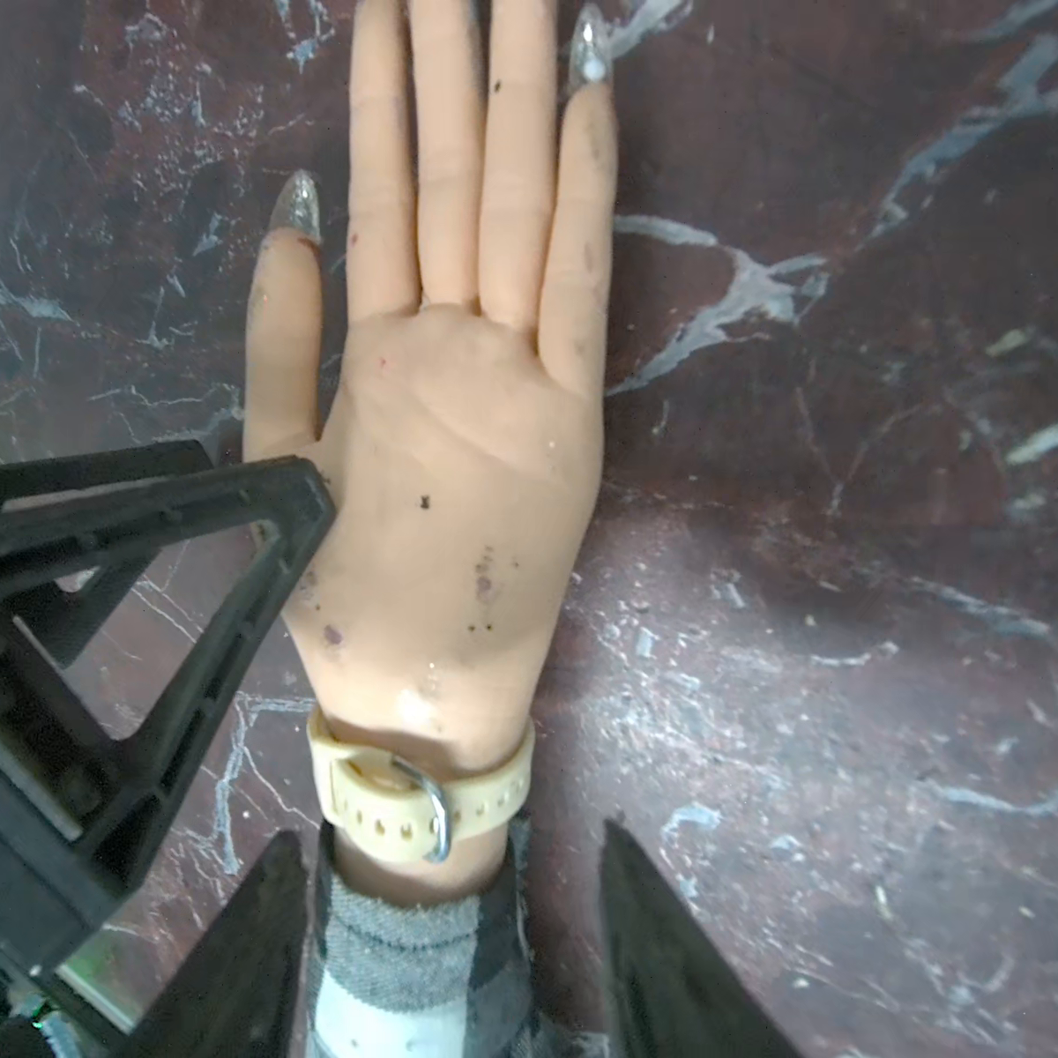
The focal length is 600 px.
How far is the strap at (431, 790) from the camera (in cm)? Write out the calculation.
Physical span ≈ 4.9 cm
Edge pixels: (316, 782), (525, 797)
Span in the image = √((525 - 316)² + (797 - 782)²) = 210 px
Distance = focal length × physical span / span in the image = 600 × 4.9 / 210 = 14.0 cm
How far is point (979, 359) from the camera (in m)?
0.11
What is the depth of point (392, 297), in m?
0.14
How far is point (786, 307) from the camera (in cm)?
12.2
